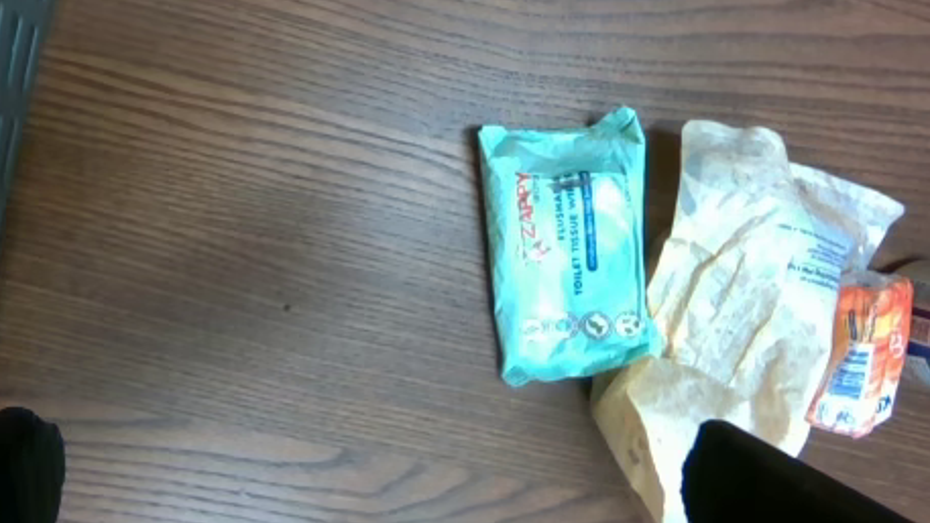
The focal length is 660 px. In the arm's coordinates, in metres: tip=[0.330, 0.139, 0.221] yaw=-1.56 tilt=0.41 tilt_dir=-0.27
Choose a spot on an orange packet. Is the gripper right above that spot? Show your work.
Orange packet: pixel (849, 408)
Spot straight below the gripper: (311, 254)
Gap right in the image ≈ 0.255 m
Gap up in the image ≈ -0.071 m
Image right, in the arm's axes = (cos(yaw), sin(yaw)) = (cos(-1.56), sin(-1.56)) = (0.011, -1.000)
Image up, in the arm's axes = (-sin(yaw), cos(yaw)) = (1.000, 0.011)
Move = gap right * image right + gap up * image up = 0.255 * (0.011, -1.000) + (-0.071) * (1.000, 0.011) = (-0.068, -0.256) m
New position = tip + move = (0.330, 0.139) + (-0.068, -0.256) = (0.262, -0.117) m
Length of the move = sqrt((-0.068)^2 + (-0.256)^2) = 0.265 m
Lined up (within 0.02 m)? 0.265 >= 0.02, so no
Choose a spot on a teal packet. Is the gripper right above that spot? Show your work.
Teal packet: pixel (560, 176)
Spot straight below the gripper: (311, 254)
Gap right in the image ≈ 0.114 m
Gap up in the image ≈ 0.039 m
Image right, in the arm's axes = (cos(yaw), sin(yaw)) = (cos(-1.56), sin(-1.56)) = (0.011, -1.000)
Image up, in the arm's axes = (-sin(yaw), cos(yaw)) = (1.000, 0.011)
Move = gap right * image right + gap up * image up = 0.114 * (0.011, -1.000) + 0.039 * (1.000, 0.011) = (0.040, -0.114) m
New position = tip + move = (0.330, 0.139) + (0.040, -0.114) = (0.370, 0.025) m
Length of the move = sqrt(0.040^2 + (-0.114)^2) = 0.121 m
Lined up (within 0.02 m)? 0.121 >= 0.02, so no
